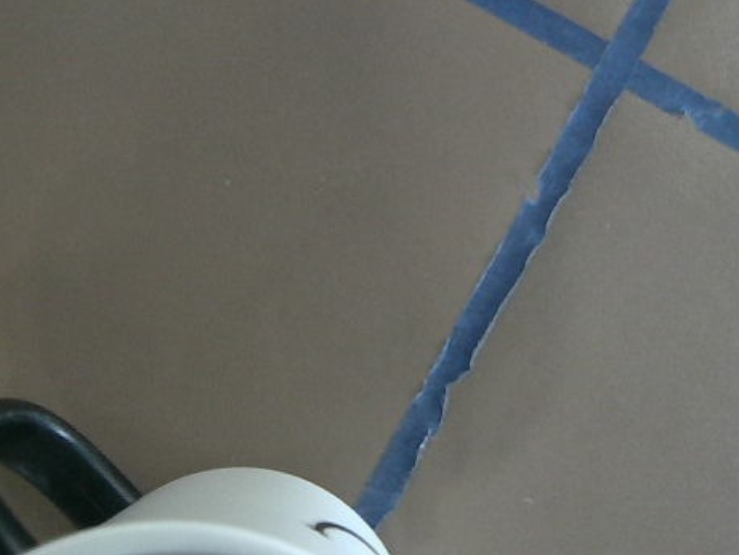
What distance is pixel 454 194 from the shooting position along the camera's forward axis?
210 mm

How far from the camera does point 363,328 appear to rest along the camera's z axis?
0.206 metres

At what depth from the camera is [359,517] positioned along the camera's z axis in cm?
19.8

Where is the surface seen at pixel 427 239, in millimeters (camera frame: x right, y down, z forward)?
(16, -11, 208)

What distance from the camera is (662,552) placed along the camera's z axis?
0.203m

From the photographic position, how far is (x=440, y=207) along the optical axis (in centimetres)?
20.9

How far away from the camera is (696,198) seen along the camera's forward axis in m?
0.212

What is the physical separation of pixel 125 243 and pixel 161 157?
0.084ft

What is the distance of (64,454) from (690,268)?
0.174 m

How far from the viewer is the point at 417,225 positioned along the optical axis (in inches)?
8.21

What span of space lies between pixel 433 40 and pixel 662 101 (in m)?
0.068

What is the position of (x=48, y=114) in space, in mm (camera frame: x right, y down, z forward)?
(-90, -46, 207)

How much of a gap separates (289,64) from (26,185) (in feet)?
0.264

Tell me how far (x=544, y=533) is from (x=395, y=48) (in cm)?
14.1

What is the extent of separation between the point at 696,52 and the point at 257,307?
145 millimetres

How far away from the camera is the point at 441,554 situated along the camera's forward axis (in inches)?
7.92

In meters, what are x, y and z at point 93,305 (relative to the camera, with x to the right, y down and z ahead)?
(-0.076, 0.008, 0.203)

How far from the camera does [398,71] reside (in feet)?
0.695
